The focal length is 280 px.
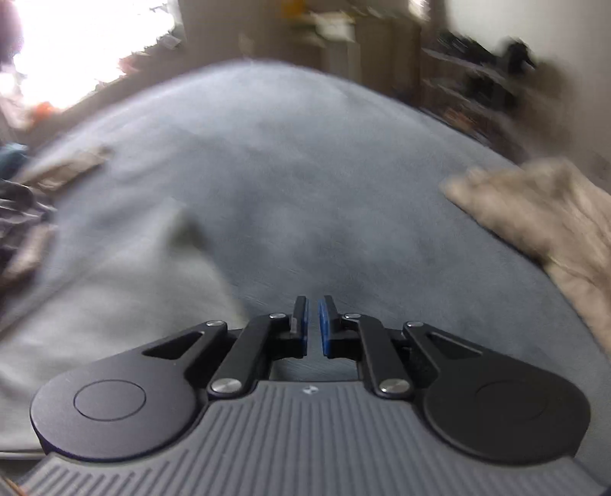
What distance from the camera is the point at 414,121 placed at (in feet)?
1.26

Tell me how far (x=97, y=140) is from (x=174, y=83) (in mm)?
475

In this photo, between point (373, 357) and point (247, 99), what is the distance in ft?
1.90

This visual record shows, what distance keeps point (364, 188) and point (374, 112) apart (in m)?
0.22

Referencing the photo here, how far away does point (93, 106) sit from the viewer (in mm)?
1440

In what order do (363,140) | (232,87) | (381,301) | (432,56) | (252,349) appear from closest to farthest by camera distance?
(252,349), (381,301), (363,140), (232,87), (432,56)

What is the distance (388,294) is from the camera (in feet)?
0.59

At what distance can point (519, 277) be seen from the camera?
170 mm

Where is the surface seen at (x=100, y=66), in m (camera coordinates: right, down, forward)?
(-1.806, -1.499, 1.628)

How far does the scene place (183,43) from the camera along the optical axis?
4.913ft

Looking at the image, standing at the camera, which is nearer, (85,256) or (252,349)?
(252,349)

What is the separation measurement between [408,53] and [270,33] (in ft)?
3.37

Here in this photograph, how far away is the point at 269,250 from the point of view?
220 millimetres

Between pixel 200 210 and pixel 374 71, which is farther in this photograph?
pixel 374 71

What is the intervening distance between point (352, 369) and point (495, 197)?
0.19m

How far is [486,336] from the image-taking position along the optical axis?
0.473ft

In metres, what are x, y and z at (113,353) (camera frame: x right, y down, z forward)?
(-0.145, 0.086, 0.164)

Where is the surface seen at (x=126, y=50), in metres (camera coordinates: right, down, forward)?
(-1.502, -1.564, 1.604)

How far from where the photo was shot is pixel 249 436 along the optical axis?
40 mm

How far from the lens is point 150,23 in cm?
163.3

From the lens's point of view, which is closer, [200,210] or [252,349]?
[252,349]

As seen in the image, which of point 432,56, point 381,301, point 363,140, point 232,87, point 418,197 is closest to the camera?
point 381,301

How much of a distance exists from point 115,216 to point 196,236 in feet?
0.48
